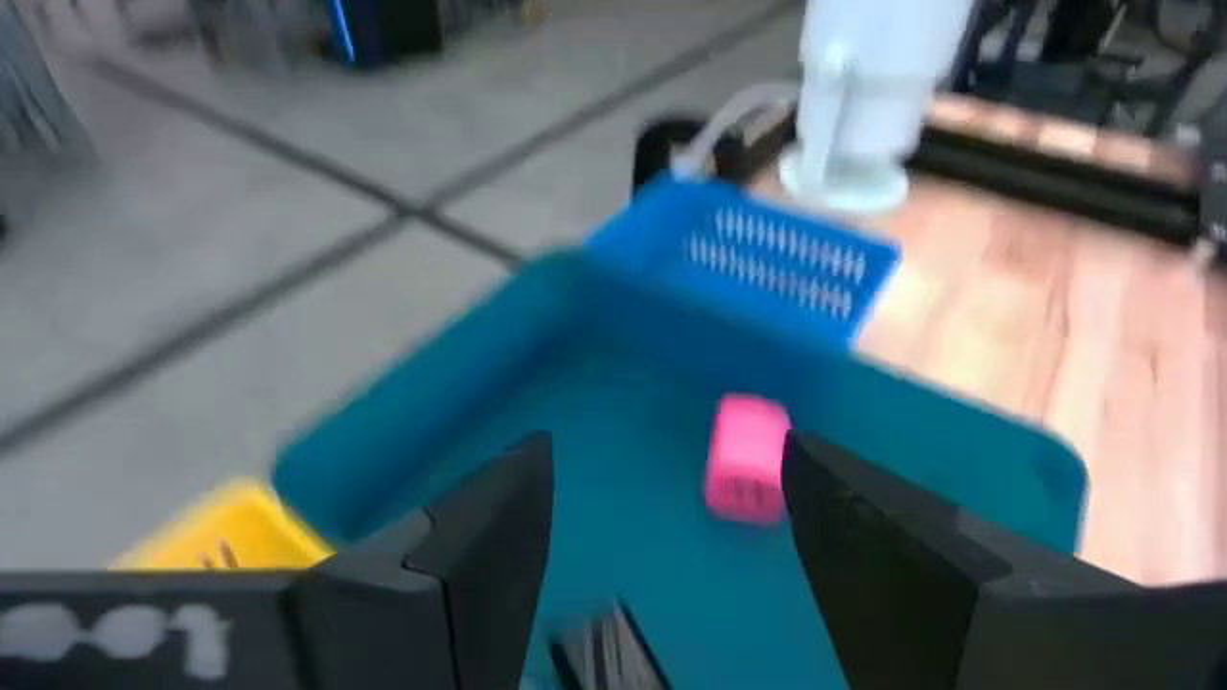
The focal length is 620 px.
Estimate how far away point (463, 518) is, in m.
0.07
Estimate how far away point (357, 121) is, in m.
2.59
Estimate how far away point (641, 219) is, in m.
0.38
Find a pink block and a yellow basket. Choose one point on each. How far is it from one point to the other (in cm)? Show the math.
Pink block: at (742, 487), depth ≈ 27.0 cm
Yellow basket: at (236, 533), depth ≈ 22.5 cm
Gap across the image ≈ 19.4 cm
Depth gap = 27.0 − 22.5 = 4.5 cm
Straight-line distance = √(gap across the image² + depth gap²) = √(19.4² + 4.5²) = 19.9 cm
